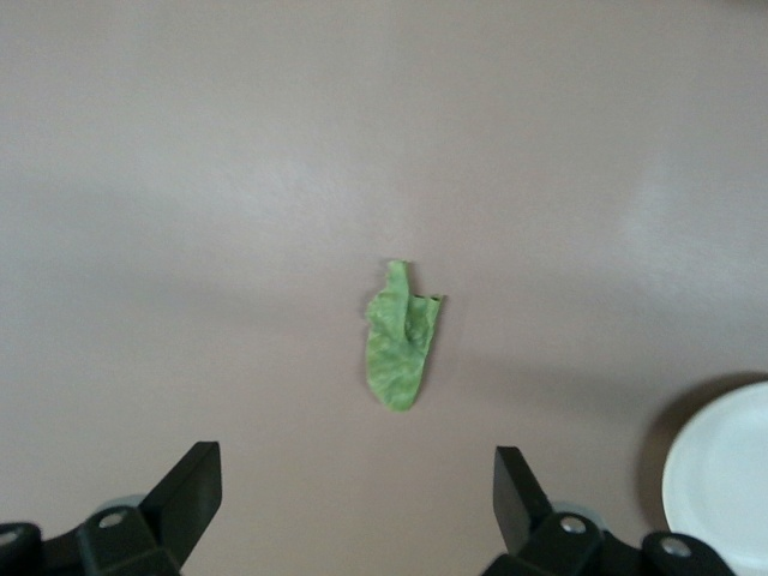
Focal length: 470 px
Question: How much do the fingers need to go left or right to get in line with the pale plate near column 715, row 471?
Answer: Right by 0.301 m.

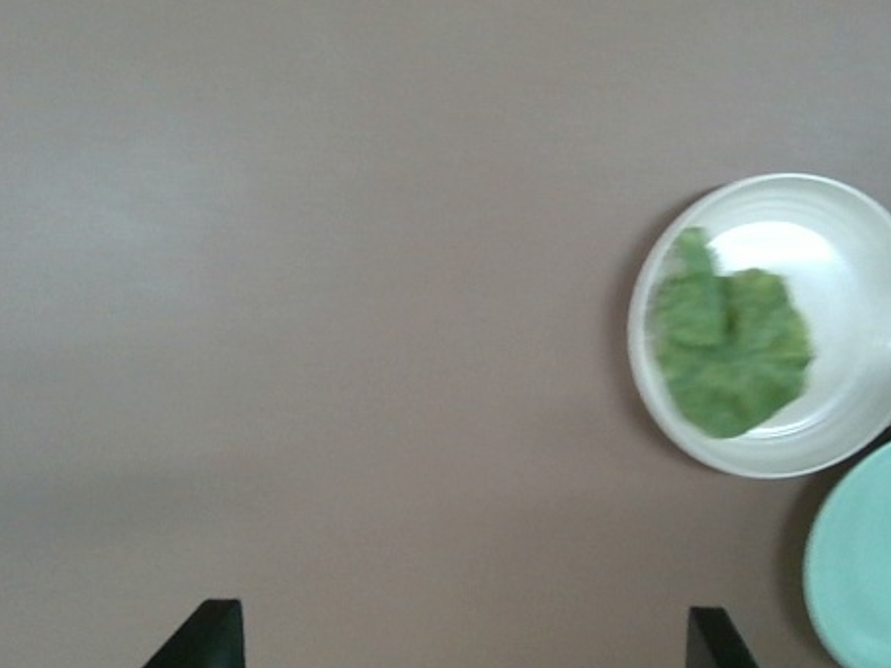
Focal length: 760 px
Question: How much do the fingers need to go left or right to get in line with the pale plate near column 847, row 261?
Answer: Right by 0.231 m.

